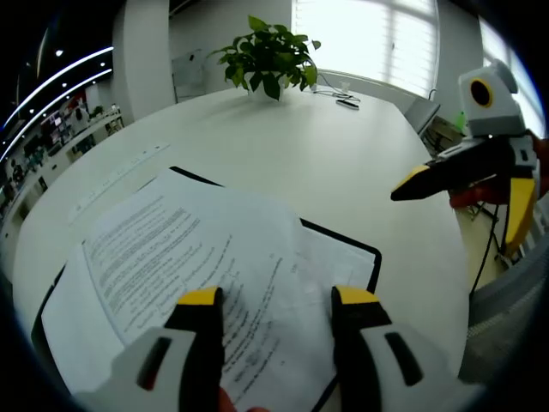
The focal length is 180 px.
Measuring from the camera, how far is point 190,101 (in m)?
0.796

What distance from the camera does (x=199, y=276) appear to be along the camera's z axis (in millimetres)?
125

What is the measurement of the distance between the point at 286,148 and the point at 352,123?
0.973ft

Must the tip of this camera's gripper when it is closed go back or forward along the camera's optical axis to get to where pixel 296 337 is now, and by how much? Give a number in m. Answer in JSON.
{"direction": "back", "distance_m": 0.023}

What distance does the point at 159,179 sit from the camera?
0.226 metres

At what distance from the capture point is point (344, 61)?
1477mm

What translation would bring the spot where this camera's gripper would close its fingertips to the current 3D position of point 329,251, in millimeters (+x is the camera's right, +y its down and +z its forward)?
(40, -22, 26)

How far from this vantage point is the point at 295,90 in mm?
935

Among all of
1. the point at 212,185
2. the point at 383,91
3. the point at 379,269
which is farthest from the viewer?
the point at 383,91

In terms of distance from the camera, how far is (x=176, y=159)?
286mm

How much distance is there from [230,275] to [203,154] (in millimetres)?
237

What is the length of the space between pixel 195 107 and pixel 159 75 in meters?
2.223

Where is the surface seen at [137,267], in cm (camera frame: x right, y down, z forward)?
(-12.8, 5.6, 12.3)

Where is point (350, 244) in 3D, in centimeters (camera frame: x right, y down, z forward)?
(7.0, 3.6, 16.1)

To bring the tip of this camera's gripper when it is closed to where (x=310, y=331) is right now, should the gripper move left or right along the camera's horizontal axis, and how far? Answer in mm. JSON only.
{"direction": "right", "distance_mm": 18}

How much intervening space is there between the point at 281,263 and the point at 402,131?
2.090 ft

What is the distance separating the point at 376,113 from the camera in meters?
0.633

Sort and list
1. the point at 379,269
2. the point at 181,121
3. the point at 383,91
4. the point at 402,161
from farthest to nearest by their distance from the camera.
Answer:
the point at 383,91, the point at 181,121, the point at 402,161, the point at 379,269

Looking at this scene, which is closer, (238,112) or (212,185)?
(212,185)

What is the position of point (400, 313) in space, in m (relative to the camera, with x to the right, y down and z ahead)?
(0.106, 0.092, 0.107)

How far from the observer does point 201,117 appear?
1.619ft

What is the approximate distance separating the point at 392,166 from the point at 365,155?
5.6 cm

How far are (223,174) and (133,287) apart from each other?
0.185 meters

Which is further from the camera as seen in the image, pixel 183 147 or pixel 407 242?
pixel 183 147

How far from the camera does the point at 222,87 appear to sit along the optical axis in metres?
2.252

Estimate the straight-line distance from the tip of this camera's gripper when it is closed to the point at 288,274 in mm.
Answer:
14
